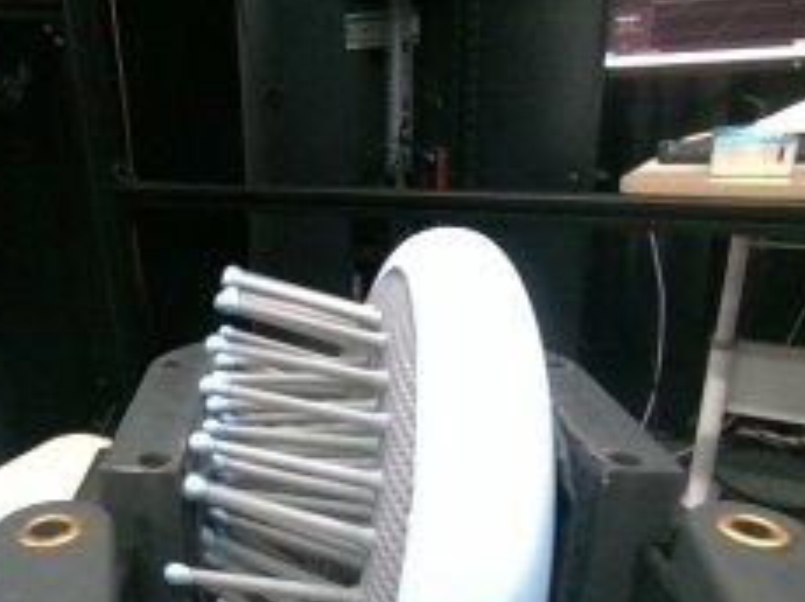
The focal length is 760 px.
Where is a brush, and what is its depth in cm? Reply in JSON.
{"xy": [435, 516], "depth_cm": 7.3}
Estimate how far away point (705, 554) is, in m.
0.07
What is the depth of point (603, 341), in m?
1.56
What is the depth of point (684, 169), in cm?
110.6
